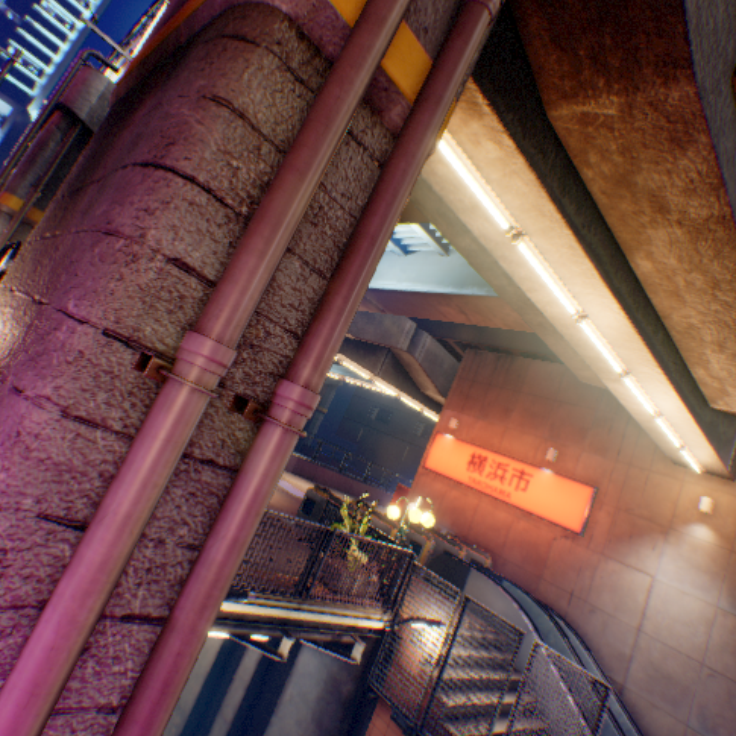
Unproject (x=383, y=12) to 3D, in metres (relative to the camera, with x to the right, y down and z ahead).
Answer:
(0.07, -1.77, 2.30)

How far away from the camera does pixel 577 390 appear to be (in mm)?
18531

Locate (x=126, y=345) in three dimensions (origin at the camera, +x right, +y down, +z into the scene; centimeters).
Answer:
(-108, -11, 212)

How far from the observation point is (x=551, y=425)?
1864 cm

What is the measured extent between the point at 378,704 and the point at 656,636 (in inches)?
359

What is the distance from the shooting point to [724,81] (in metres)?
4.91

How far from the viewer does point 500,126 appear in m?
4.94

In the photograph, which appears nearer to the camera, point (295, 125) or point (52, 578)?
point (52, 578)

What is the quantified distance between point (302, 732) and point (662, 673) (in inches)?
399

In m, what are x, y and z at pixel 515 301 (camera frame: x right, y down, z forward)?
(3.12, -1.47, 10.50)

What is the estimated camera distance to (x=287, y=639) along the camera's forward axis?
821 centimetres

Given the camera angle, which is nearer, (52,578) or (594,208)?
(52,578)

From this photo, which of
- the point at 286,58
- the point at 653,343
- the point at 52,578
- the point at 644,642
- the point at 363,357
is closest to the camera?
the point at 52,578

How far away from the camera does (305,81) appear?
8.09 feet

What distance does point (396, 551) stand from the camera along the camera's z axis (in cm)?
1057

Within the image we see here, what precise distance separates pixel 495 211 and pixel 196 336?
525 centimetres

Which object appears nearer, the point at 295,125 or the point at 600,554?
the point at 295,125

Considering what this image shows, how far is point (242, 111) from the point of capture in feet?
7.45

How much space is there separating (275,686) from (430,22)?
12.7 m

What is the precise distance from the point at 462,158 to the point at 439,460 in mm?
16626

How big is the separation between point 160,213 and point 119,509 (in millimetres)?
1280

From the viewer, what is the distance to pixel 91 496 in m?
2.14

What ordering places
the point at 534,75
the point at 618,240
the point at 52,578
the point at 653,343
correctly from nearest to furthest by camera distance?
the point at 52,578
the point at 534,75
the point at 618,240
the point at 653,343
